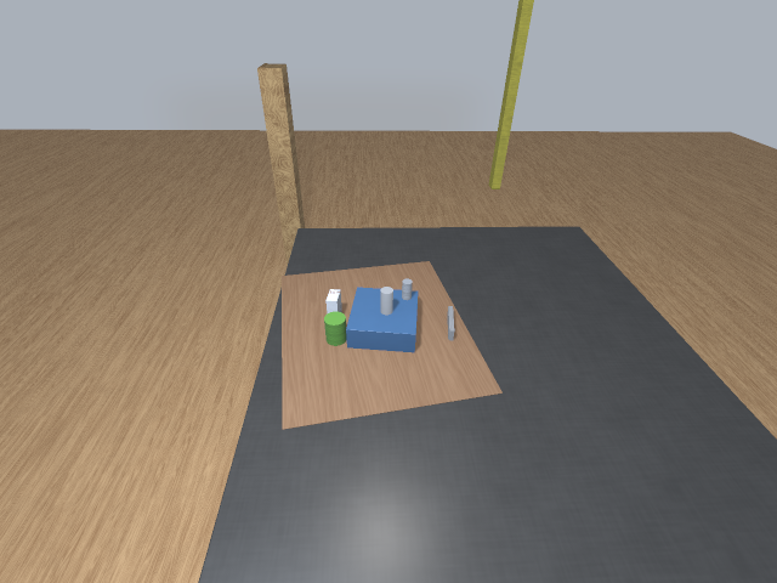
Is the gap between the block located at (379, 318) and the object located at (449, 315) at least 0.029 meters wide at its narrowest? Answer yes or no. Yes.
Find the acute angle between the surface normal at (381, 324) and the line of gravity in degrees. Around 0°.
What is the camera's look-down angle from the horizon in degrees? Around 36°.
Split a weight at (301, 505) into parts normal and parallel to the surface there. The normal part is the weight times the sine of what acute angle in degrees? Around 90°.
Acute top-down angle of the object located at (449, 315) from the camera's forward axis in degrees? Around 4°.
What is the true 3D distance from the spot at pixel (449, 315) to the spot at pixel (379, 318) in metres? Around 0.141 meters.
